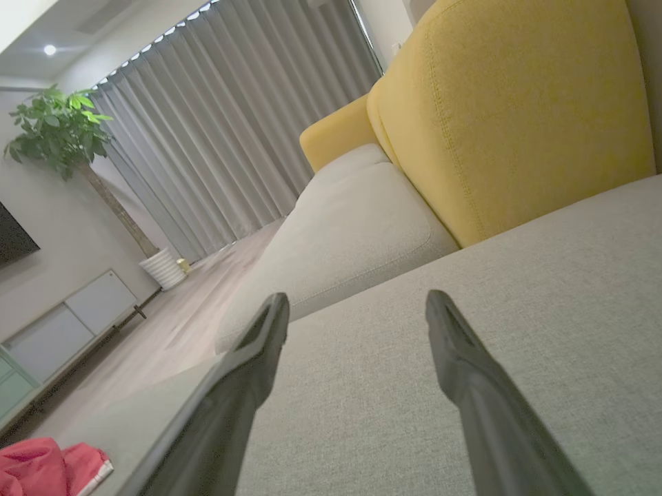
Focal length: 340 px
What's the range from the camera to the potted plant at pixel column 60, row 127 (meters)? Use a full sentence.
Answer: From the lens, the potted plant at pixel column 60, row 127 is about 3.022 meters away.
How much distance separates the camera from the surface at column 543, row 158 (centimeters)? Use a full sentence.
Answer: The depth of the surface at column 543, row 158 is 49.2 centimeters.
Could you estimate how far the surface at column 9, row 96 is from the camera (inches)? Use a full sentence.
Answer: Looking through the camera, the surface at column 9, row 96 is about 124.2 inches away.
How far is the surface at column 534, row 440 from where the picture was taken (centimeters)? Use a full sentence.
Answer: The estimated depth of the surface at column 534, row 440 from the camera is 5.5 centimeters.
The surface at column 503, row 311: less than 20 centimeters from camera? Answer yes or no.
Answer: No.
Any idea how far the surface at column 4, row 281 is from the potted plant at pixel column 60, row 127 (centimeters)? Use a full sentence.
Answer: The vector from the surface at column 4, row 281 to the potted plant at pixel column 60, row 127 has a length of 138.4 centimeters.
